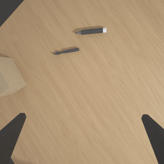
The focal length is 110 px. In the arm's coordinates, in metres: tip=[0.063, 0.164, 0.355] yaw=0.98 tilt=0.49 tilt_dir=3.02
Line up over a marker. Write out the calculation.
Marker: at (92, 31)
Spot straight below the gripper: (103, 81)
Gap right in the image ≈ -0.038 m
Gap up in the image ≈ 0.157 m
Image right, in the arm's axes = (cos(yaw), sin(yaw)) = (cos(0.98), sin(0.98)) = (0.557, 0.830)
Image up, in the arm's axes = (-sin(yaw), cos(yaw)) = (-0.830, 0.557)
Move = gap right × image right + gap up × image up = -0.038 × (0.557, 0.830) + 0.157 × (-0.830, 0.557) = (-0.151, 0.056) m
Target = tip + move = (0.063, 0.164) + (-0.151, 0.056) = (-0.088, 0.220) m
Distance to move = √((-0.151)² + 0.056²) = 0.161 m
Already lined up (within 0.02 m)? 0.161 ≥ 0.02, so no
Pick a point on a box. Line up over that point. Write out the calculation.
Box: at (9, 77)
Spot straight below the gripper: (103, 81)
Gap right in the image ≈ -0.320 m
Gap up in the image ≈ 0.010 m
Image right, in the arm's axes = (cos(yaw), sin(yaw)) = (cos(0.98), sin(0.98)) = (0.557, 0.830)
Image up, in the arm's axes = (-sin(yaw), cos(yaw)) = (-0.830, 0.557)
Move = gap right × image right + gap up × image up = -0.320 × (0.557, 0.830) + 0.010 × (-0.830, 0.557) = (-0.187, -0.260) m
Target = tip + move = (0.063, 0.164) + (-0.187, -0.260) = (-0.124, -0.096) m
Distance to move = √((-0.187)² + (-0.260)²) = 0.320 m
Already lined up (within 0.02 m)? 0.320 ≥ 0.02, so no
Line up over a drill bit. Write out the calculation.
Drill bit: at (67, 51)
Spot straight below the gripper: (103, 81)
Gap right in the image ≈ -0.121 m
Gap up in the image ≈ 0.100 m
Image right, in the arm's axes = (cos(yaw), sin(yaw)) = (cos(0.98), sin(0.98)) = (0.557, 0.830)
Image up, in the arm's axes = (-sin(yaw), cos(yaw)) = (-0.830, 0.557)
Move = gap right × image right + gap up × image up = -0.121 × (0.557, 0.830) + 0.100 × (-0.830, 0.557) = (-0.150, -0.045) m
Target = tip + move = (0.063, 0.164) + (-0.150, -0.045) = (-0.087, 0.119) m
Distance to move = √((-0.150)² + (-0.045)²) = 0.157 m
Already lined up (within 0.02 m)? 0.157 ≥ 0.02, so no
